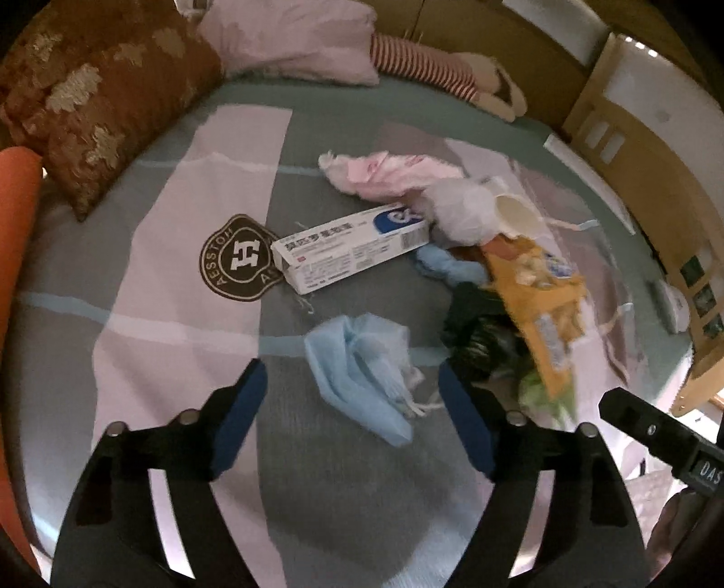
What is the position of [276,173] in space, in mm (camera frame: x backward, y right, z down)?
(-278, -82, -130)

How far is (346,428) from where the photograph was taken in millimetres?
161

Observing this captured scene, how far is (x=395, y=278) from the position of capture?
0.235 metres

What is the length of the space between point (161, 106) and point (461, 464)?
509 millimetres

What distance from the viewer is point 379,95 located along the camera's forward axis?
513 millimetres

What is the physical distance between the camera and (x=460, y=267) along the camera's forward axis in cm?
22.9

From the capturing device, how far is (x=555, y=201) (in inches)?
16.73

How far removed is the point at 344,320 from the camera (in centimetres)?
13.8

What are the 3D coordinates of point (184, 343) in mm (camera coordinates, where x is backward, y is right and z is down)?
(-164, -114, 36)

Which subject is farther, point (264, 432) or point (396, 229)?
point (396, 229)

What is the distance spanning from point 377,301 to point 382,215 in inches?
3.03

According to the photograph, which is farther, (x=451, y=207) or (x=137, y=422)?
(x=451, y=207)

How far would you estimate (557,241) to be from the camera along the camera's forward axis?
0.350m

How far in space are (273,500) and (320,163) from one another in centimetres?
29.3

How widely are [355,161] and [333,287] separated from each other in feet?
0.430

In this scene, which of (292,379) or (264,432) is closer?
(264,432)

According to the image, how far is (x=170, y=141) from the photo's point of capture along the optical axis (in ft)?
0.916

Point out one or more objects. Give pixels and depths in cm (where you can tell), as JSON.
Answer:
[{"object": "striped plush toy", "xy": [425, 68], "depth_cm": 64.7}, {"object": "white toothpaste box", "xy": [353, 246], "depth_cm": 20.5}, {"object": "wooden rail", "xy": [634, 149]}, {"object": "pink pillow", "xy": [294, 40]}, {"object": "crumpled blue face mask", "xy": [357, 362], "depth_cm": 14.3}, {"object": "paper cup", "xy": [516, 215], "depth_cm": 26.1}]
